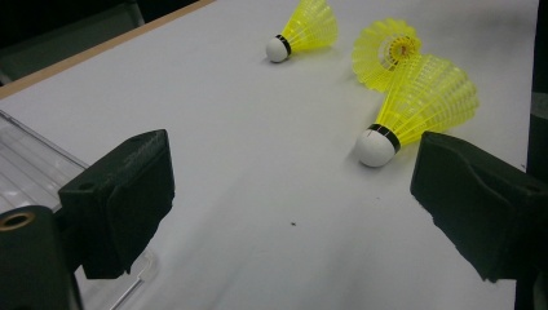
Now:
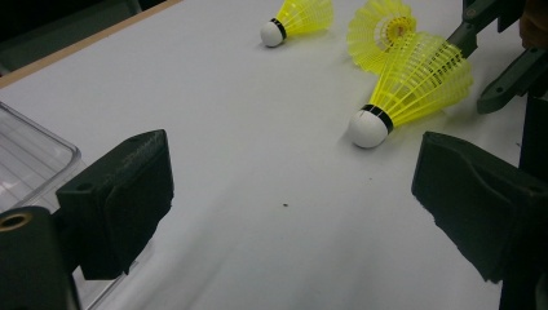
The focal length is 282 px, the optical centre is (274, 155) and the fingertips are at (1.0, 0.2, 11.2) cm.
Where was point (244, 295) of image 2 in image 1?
out of view
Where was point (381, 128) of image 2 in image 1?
[388, 147]
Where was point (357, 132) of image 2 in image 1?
[364, 151]
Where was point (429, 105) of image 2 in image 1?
[436, 125]
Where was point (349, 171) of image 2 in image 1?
[356, 190]
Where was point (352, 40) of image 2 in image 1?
[357, 58]
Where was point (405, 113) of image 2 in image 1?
[411, 133]
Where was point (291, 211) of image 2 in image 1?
[298, 229]
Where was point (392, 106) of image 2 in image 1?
[399, 126]
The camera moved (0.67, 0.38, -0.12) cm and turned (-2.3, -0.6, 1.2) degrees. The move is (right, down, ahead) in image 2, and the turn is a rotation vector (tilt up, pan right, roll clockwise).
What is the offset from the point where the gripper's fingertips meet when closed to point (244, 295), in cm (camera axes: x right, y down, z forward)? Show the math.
Same point in image 1: out of view, so can't triangulate
Depth by eye ≈ 14.3 cm
Right of the camera = (x − centre x) × depth / focal length = (244 − 274) × 14.3 / 282 = -1.5 cm
Down from the camera = (y − centre y) × depth / focal length = (295 − 155) × 14.3 / 282 = 7.1 cm
From the fingertips = (right, down, depth) − fingertips = (-1.5, 7.1, 14.3) − (1.0, 0.2, 11.2) = (-2.5, 6.9, 3.1) cm
Between the fingers? no
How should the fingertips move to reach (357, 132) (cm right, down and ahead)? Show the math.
Same point in image 1: (364, 151)
Lens distortion: small
Corrected for the turn = (364, 151) rotated by (2.3, 0.6, -1.2) degrees = (367, 138)
Shift in x = 367 − 357 = 10 px
Pixels from centre = 367 − 274 = 93 px
Depth = (focal length × move right − pixels from centre × move ahead) / shift = (282 × 0.67 − 93 × (-0.12)) / 10 = (188.94 − (-11.16)) / 10 = 200.1 / 10 = 20.0 cm
Right of the camera = (x − centre x) × depth / focal length = (357 − 274) × 20.0 / 282 = 5.9 cm
Down from the camera = (y − centre y) × depth / focal length = (132 − 155) × 20.0 / 282 = -1.6 cm
From the fingertips = (right, down, depth) − fingertips = (5.9, -1.6, 20.0) − (1.0, 0.2, 11.2) = (4.9, -1.8, 8.8) cm
Between the fingers? no
